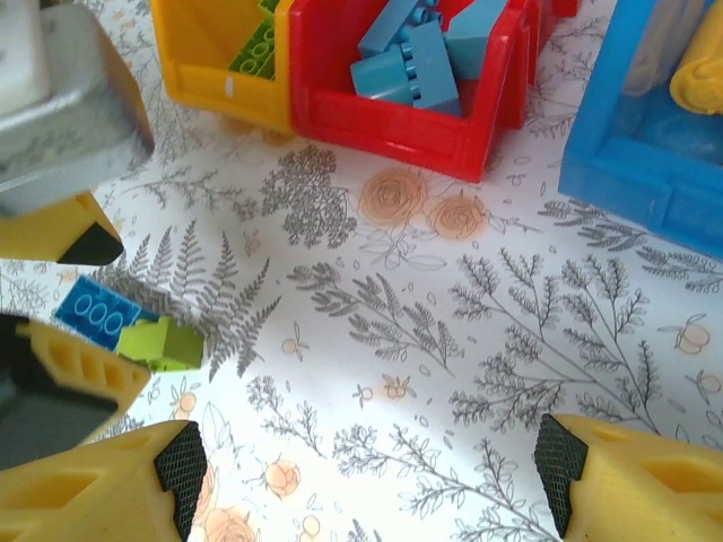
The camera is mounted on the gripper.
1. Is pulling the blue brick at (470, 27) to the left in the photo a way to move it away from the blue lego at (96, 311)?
no
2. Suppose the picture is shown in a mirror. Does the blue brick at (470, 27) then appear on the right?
no
